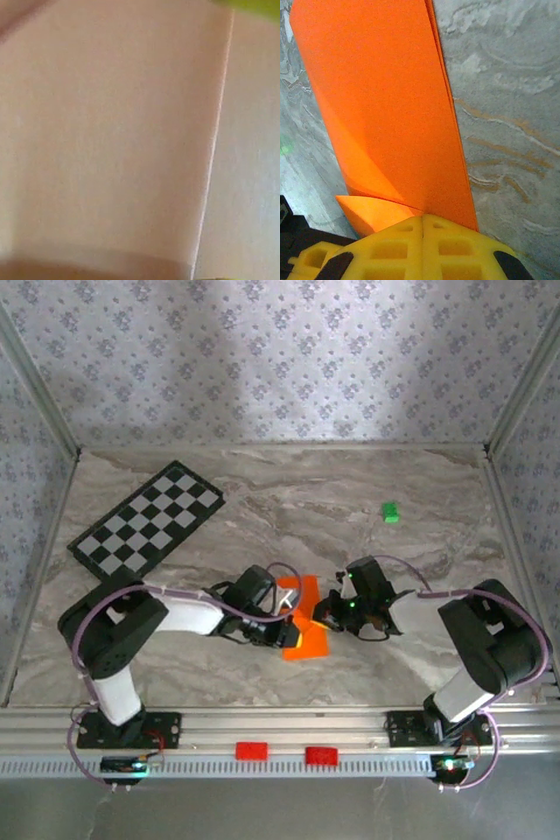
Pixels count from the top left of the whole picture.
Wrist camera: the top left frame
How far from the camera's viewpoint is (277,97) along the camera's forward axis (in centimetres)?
9.9

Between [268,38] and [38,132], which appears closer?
[38,132]

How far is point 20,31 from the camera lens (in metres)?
0.063

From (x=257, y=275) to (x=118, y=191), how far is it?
50 mm

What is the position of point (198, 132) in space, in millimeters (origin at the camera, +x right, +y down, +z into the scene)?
(11, -1, 85)

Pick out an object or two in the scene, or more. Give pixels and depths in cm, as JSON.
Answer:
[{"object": "sheet", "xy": [118, 145], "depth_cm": 7.5}]

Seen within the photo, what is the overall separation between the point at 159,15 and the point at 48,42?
2.0cm

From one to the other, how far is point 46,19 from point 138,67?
0.017m

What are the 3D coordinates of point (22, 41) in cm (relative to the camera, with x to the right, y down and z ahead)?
(-1.5, -1.3, 6.3)

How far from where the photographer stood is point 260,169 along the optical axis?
0.329 ft

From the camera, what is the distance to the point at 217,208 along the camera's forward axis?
93mm

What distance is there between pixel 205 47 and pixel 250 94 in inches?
0.65

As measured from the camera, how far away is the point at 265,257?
0.353 ft

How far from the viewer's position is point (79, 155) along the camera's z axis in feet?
0.231

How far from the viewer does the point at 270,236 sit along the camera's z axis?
0.352 ft

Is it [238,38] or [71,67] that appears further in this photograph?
[238,38]

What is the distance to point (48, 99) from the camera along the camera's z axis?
0.066 metres
